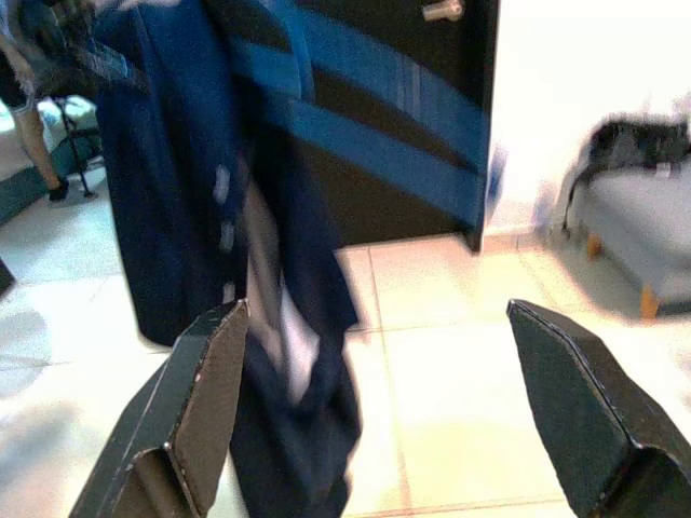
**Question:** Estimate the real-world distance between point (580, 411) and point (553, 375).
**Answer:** Approximately 1.1 centimetres.

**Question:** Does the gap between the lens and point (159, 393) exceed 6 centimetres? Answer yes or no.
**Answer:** Yes.

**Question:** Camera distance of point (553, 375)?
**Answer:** Approximately 9.0 centimetres.

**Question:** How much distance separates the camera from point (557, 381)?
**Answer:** Approximately 8.8 centimetres.

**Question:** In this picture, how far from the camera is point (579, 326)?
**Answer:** Approximately 9.0 centimetres.

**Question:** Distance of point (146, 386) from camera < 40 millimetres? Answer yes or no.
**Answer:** No.

